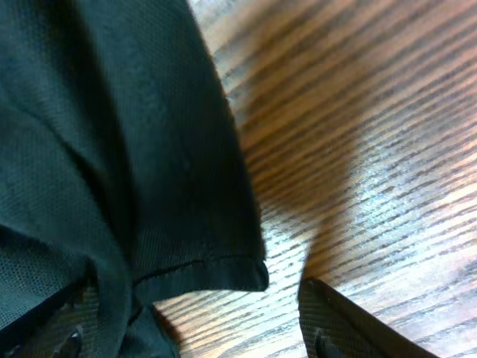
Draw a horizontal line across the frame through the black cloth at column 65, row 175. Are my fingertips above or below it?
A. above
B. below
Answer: B
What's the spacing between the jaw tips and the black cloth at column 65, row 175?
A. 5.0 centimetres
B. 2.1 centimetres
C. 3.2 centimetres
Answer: A
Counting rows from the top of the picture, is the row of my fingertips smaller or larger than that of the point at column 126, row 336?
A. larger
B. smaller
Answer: B
